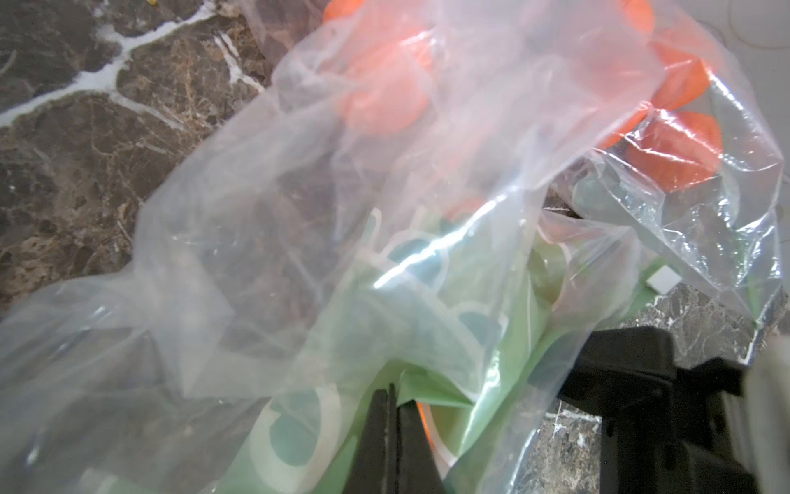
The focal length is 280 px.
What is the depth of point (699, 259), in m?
0.212
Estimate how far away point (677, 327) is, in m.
0.276
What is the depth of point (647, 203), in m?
0.204
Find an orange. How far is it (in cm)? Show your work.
Pixel: (673, 151)
Edge pixels: (649, 123), (713, 173)
Span in pixels = sqrt((713 - 649)^2 + (173 - 123)^2) = 81 px
Physical span: about 5.7 cm
Depth = focal length * physical span / span in pixels = 280 * 5.7 / 81 = 19.7 cm
